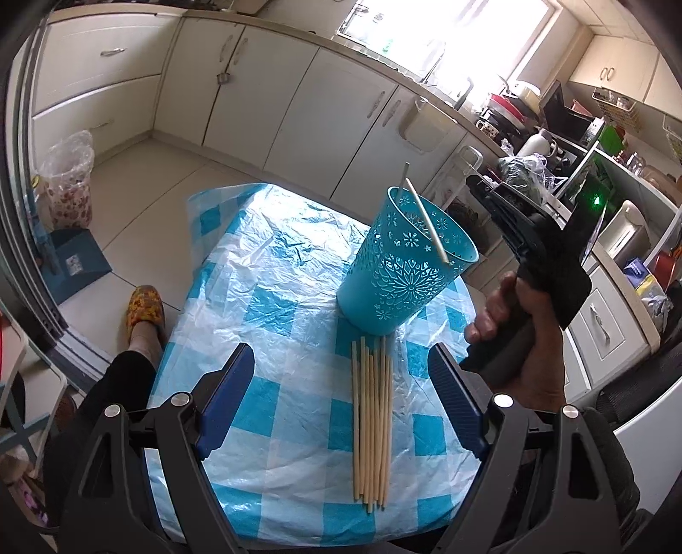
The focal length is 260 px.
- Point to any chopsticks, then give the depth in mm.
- (371, 426), 253mm
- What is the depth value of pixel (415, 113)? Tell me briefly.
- Around 883mm.
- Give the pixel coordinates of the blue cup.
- (405, 273)
